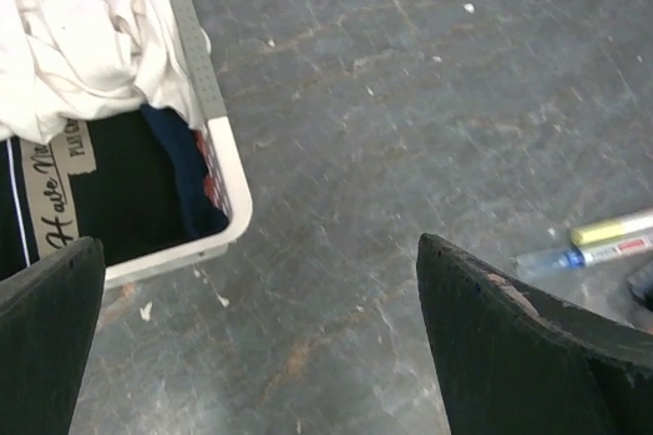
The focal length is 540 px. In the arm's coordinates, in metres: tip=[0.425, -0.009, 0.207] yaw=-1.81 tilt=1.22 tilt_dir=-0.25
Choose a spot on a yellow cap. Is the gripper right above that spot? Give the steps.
Yellow cap: pixel (603, 231)
Going straight down, the gripper lands at: (250, 314)
Gap right in the image ≈ 0.234 m
Gap up in the image ≈ 0.052 m
Image right, in the arm's axes = (cos(yaw), sin(yaw)) = (cos(-1.81), sin(-1.81)) = (-0.237, -0.972)
Image up, in the arm's axes = (-sin(yaw), cos(yaw)) = (0.972, -0.237)
Move = gap right × image right + gap up × image up = 0.234 × (-0.237, -0.972) + 0.052 × (0.972, -0.237) = (-0.005, -0.240) m
New position = tip + move = (0.425, -0.009) + (-0.005, -0.240) = (0.420, -0.249) m
Distance to move = √((-0.005)² + (-0.240)²) = 0.240 m
Lined up (within 0.02 m)? 0.240 ≥ 0.02, so no
